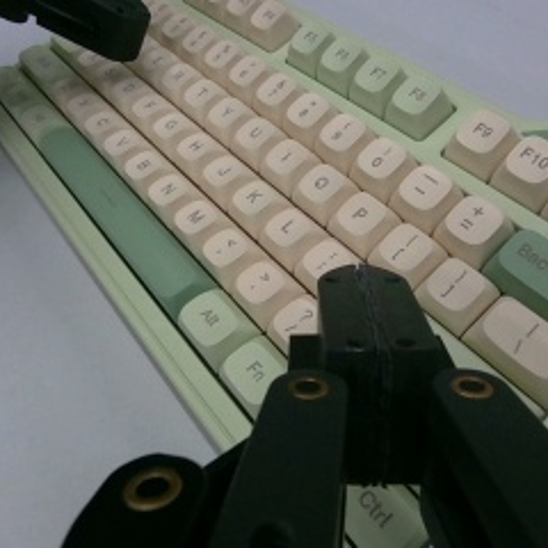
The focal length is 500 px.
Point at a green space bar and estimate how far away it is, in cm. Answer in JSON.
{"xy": [165, 268], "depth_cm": 16.3}
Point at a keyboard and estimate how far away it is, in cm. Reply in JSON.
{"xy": [263, 156], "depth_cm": 18.1}
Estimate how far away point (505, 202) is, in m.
0.151
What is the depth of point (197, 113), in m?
0.202
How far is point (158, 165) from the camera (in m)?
0.188
